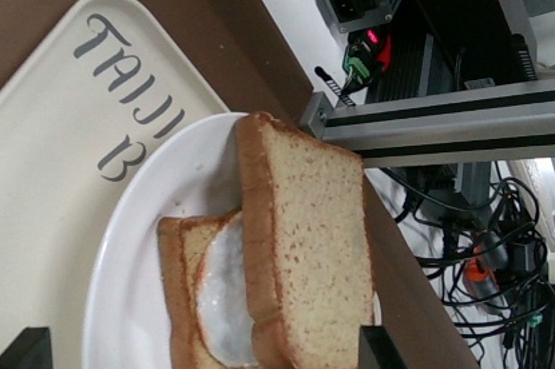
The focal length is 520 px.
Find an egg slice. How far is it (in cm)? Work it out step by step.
Location: (225, 318)
Edge pixels: (216, 237), (230, 367)
Size in pixels = √((230 − 216)² + (367 − 237)²) = 131 px
Physical size ≈ 7.1 cm
Distance = focal length × physical size / size in pixels = 520 × 7.1 / 131 = 28.2 cm
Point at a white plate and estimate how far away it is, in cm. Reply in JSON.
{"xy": [189, 178], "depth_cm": 28.8}
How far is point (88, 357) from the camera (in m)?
0.23
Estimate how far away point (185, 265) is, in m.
0.27
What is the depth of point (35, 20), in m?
0.24
